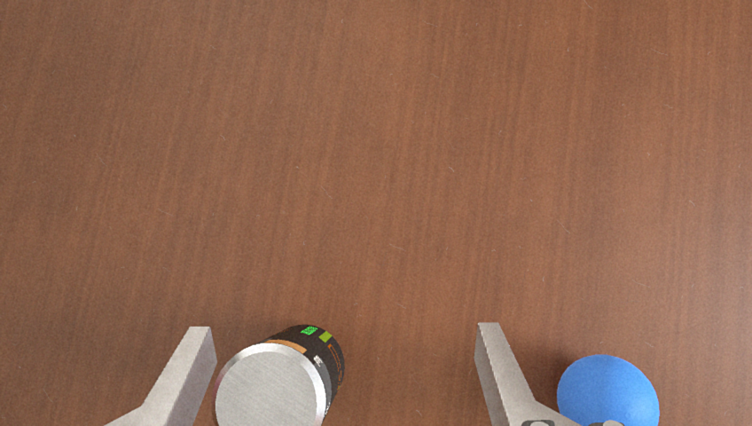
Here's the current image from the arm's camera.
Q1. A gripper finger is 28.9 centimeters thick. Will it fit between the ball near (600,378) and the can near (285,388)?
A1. No

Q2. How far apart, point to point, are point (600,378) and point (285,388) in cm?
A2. 21.3 centimeters

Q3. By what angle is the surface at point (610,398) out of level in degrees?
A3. 23 degrees

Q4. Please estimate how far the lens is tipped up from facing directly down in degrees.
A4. 8 degrees

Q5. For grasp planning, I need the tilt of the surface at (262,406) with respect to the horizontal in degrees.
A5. 0 degrees

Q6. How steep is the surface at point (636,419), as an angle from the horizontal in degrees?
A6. 10 degrees

